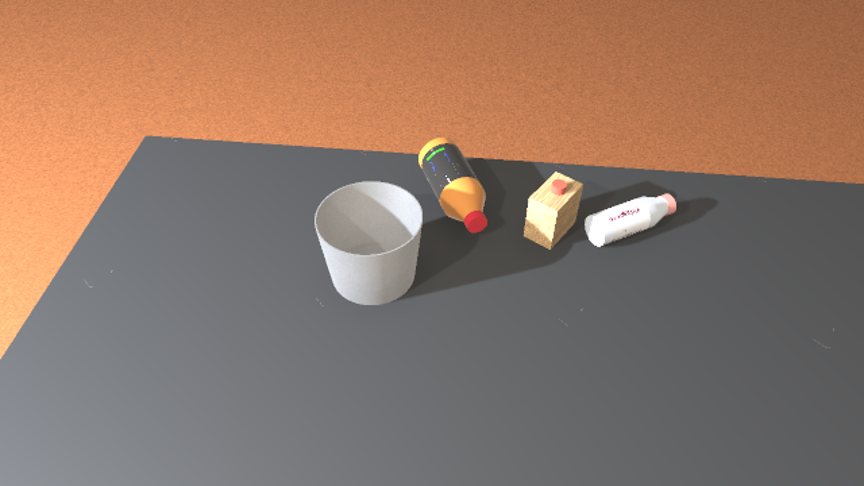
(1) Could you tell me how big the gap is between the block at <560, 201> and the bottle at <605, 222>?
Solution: 18 mm
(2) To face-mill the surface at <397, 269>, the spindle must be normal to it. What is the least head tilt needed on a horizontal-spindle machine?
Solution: 6 deg
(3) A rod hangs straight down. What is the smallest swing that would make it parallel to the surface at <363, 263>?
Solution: 6 deg
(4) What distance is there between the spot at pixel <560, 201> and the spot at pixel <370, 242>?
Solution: 268 mm
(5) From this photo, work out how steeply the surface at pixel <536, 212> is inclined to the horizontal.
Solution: 90 deg
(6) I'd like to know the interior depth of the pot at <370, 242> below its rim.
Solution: 102 mm
